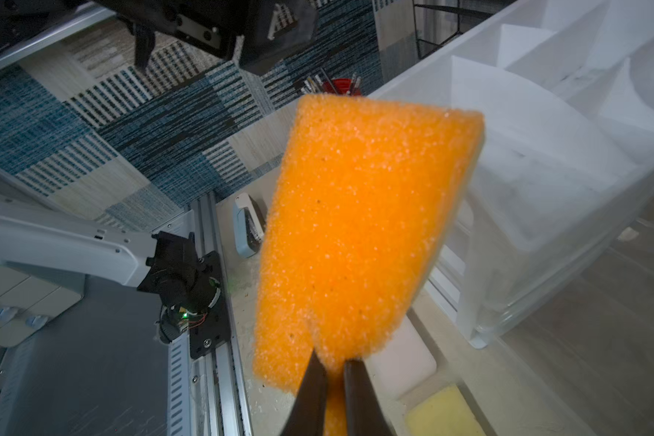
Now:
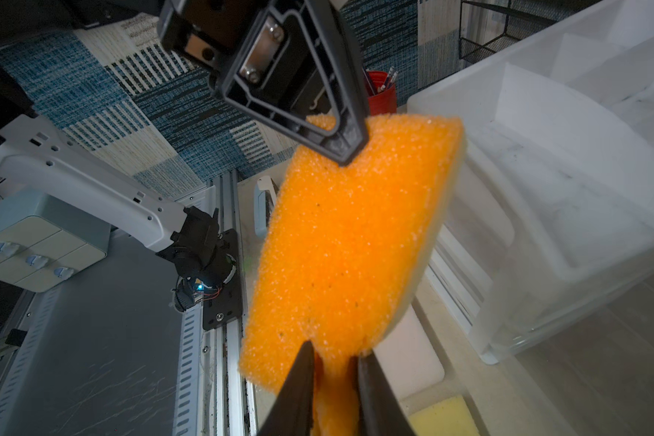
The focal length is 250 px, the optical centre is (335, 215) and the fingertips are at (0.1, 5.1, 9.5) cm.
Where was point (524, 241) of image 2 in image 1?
[483, 221]
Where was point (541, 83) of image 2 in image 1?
[485, 71]
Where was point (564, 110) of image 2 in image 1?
[507, 92]
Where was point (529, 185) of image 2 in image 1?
[488, 167]
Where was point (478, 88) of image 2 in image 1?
[430, 82]
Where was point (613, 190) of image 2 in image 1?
[560, 162]
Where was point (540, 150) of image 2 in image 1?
[494, 132]
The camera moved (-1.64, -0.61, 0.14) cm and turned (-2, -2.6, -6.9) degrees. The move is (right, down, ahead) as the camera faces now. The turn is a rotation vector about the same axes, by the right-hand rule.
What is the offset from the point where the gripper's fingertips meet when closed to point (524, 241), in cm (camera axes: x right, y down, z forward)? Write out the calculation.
In image 1: (483, 221)
Lens distortion: small
Corrected for the turn = (483, 221) rotated by (2, 2.6, 6.9) degrees = (497, 231)
Shift in x = 497 − 524 = -27 px
Pixels from centre = 497 − 335 = 162 px
Depth = (focal length × move right − pixels from centre × move ahead) / shift = (250 × (-1.64) − 162 × 0.14) / (-27) = (-410 − 22.68) / (-27) = -432.68 / (-27) = 16.0 cm
Right of the camera = (x − centre x) × depth / focal length = (524 − 335) × 16.0 / 250 = 12.1 cm
Down from the camera = (y − centre y) × depth / focal length = (241 − 215) × 16.0 / 250 = 1.7 cm
Offset = (right, down, depth) − fingertips = (12.1, 1.7, 16.0) − (0.1, 5.1, 9.5) = (12.0, -3.4, 6.5) cm
Would closing now pinch that exact spot? no
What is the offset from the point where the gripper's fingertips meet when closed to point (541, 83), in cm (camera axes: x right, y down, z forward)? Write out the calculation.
In image 1: (485, 71)
Lens distortion: small, but non-square pixels can throw off triangulation
Depth ≈ 20.9 cm
Right of the camera ≈ 17.3 cm
Down from the camera ≈ -10.3 cm
Offset = (right, down, depth) − fingertips = (17.3, -10.3, 20.9) − (0.1, 5.1, 9.5) = (17.2, -15.4, 11.4) cm
Would closing now pinch that exact spot? no
